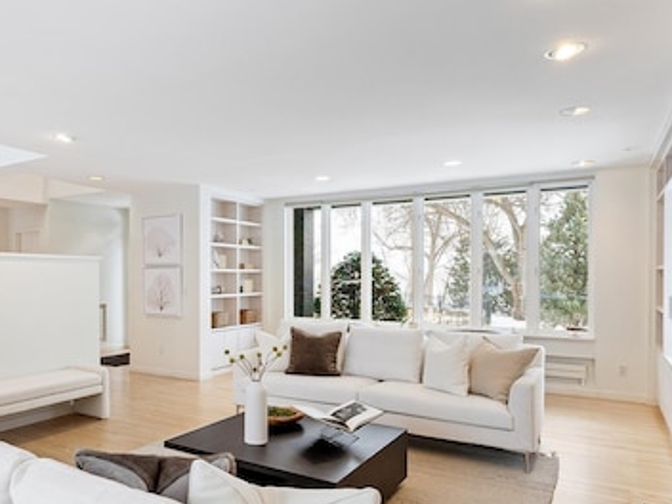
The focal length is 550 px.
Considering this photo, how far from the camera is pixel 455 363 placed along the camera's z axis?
13.7ft

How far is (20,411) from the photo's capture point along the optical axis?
12.4ft

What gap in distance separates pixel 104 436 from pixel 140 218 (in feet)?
11.9

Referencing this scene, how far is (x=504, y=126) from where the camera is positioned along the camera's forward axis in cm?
433

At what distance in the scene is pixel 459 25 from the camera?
2578 millimetres

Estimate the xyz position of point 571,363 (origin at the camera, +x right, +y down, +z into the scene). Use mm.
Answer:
(2409, 1197, 6159)

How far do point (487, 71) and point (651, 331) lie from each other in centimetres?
387

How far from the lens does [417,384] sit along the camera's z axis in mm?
4361

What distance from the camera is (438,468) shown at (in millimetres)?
3645

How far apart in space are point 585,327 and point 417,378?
2.66m

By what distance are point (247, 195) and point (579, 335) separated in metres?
4.26

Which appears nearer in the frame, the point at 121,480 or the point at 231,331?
the point at 121,480

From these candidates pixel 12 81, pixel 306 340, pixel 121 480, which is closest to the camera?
pixel 121 480

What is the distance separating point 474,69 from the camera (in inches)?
123

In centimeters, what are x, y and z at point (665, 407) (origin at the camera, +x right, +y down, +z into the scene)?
(268, 132, 499)

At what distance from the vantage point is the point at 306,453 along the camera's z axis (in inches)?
112

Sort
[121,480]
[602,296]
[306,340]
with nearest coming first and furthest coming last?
[121,480]
[306,340]
[602,296]

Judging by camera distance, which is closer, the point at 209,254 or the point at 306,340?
the point at 306,340

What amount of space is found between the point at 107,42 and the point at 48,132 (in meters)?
1.83

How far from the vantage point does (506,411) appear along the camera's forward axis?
148 inches

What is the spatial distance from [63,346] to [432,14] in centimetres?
396

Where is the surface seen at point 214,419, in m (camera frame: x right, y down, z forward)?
(-1.08, 1.48, 4.64)

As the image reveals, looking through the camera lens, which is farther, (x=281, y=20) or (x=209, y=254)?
(x=209, y=254)
